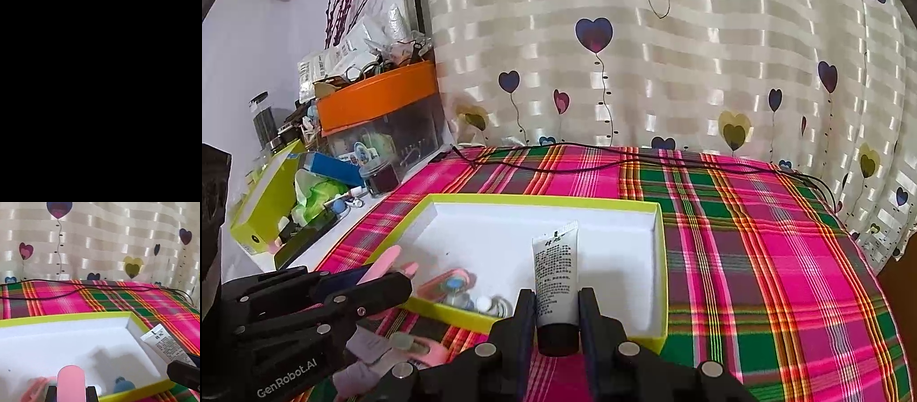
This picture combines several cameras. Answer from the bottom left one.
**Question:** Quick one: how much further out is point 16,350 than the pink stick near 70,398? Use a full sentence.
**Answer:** Point 16,350 is farther from the camera than the pink stick near 70,398 by 13.9 centimetres.

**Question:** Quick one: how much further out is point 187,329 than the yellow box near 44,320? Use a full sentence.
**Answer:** Point 187,329 is farther from the camera than the yellow box near 44,320 by 13.3 centimetres.

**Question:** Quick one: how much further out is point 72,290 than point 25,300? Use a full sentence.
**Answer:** Point 72,290 is farther from the camera than point 25,300 by 8.6 centimetres.

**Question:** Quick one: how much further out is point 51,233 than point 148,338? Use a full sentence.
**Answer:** Point 51,233 is farther from the camera than point 148,338 by 29.2 centimetres.

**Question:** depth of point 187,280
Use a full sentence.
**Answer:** From the look of it, point 187,280 is 71.0 centimetres from the camera.

